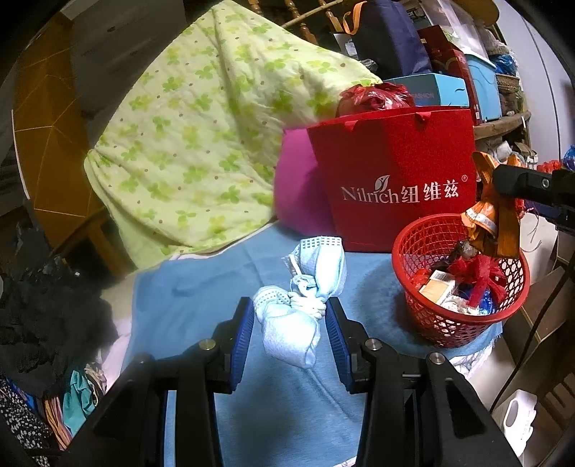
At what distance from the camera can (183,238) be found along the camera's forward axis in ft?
3.126

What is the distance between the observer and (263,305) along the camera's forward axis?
0.118 metres

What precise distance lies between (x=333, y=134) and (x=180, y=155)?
0.893 meters

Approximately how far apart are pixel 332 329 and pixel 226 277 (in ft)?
2.025

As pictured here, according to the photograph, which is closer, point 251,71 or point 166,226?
point 251,71

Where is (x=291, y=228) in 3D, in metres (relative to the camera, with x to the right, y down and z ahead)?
(0.015, -0.061, 0.740)

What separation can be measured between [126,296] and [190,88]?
1.050 m

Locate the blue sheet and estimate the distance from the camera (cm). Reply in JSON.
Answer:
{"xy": [201, 301], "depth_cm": 61.8}

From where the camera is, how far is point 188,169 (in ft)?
3.242

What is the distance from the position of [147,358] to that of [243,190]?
40.78 inches

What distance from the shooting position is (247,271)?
0.668 metres

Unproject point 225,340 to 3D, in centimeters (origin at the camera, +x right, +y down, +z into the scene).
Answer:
(-2.5, 3.8, 8.1)

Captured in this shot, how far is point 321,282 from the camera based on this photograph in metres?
0.120

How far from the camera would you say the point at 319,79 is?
0.575 metres

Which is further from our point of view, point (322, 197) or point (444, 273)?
point (322, 197)

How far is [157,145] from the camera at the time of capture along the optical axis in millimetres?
902

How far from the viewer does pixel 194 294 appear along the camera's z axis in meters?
0.666

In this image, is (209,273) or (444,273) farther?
(209,273)
